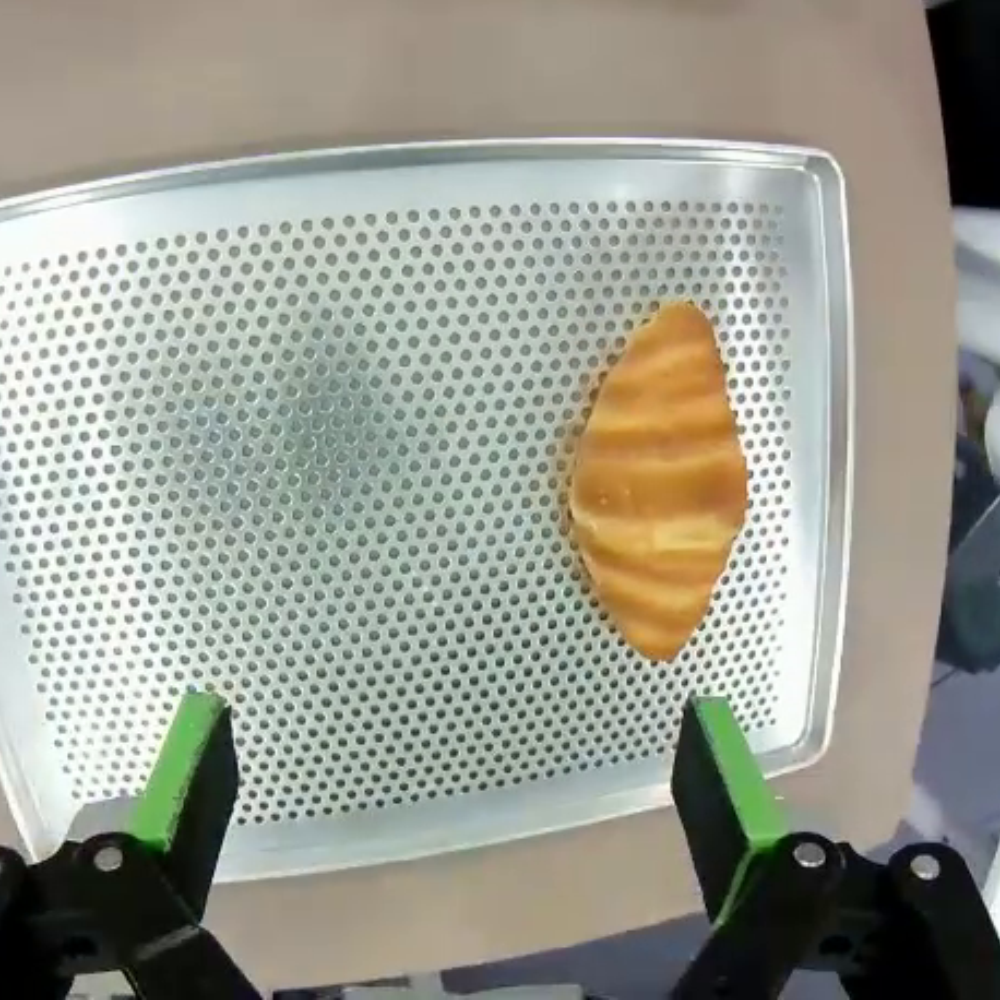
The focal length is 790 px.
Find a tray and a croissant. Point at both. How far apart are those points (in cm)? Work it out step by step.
Tray: pixel (258, 455), depth ≈ 30.2 cm
Croissant: pixel (660, 483), depth ≈ 28.6 cm
Offset in the image plane ≈ 15.3 cm
Depth offset = 30.2 − 28.6 = 1.6 cm
Total distance = √(offset in the image plane² + depth offset²) = √(15.3² + 1.6²) = 15.4 cm
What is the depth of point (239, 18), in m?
0.264
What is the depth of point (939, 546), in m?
0.374
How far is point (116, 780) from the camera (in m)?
0.321
